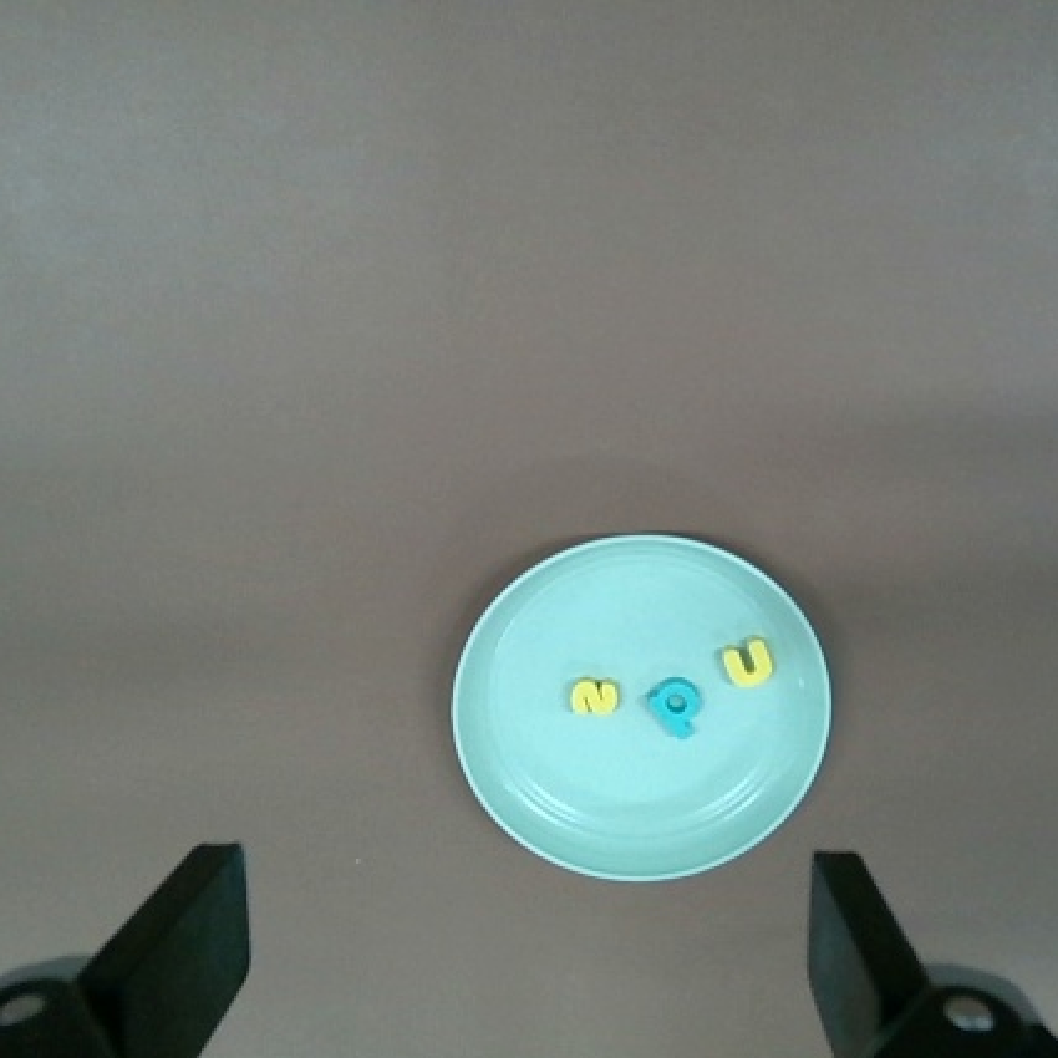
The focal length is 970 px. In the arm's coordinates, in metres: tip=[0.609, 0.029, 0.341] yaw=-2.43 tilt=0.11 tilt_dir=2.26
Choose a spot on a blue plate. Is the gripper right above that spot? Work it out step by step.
Blue plate: at (613, 797)
Where the gripper would land: (574, 487)
Error right in the picture ≈ 0.018 m
Error up in the picture ≈ -0.177 m
Picture right, in the arm's axes = (cos(yaw), sin(yaw)) = (cos(-2.43), sin(-2.43)) = (-0.757, -0.653)
Picture up, in the arm's axes = (-sin(yaw), cos(yaw)) = (0.653, -0.757)
Move = error right × picture right + error up × picture up = 0.018 × (-0.757, -0.653) + (-0.177) × (0.653, -0.757) = (-0.129, 0.122) m
Goal = tip + move = (0.609, 0.029) + (-0.129, 0.122) = (0.480, 0.151) m
Distance to move = √((-0.129)² + 0.122²) = 0.178 m
Lined up (within 0.02 m)? 0.178 ≥ 0.02, so no
